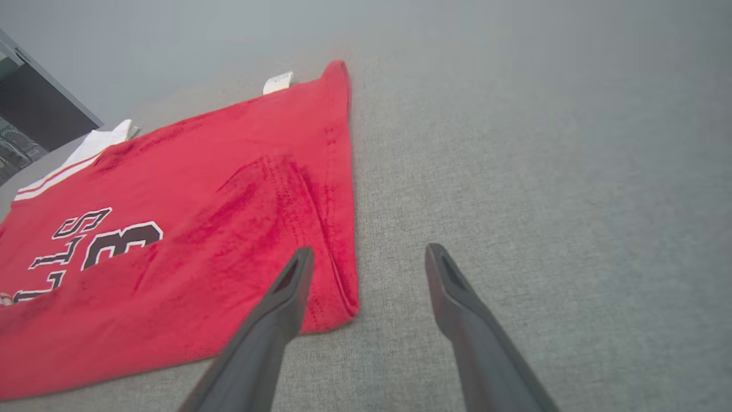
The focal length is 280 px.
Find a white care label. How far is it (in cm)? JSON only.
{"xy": [278, 83], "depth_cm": 26.8}
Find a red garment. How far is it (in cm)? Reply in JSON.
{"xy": [146, 306], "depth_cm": 16.4}
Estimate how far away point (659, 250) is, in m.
0.112
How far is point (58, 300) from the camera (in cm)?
19.4
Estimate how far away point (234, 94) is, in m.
0.309
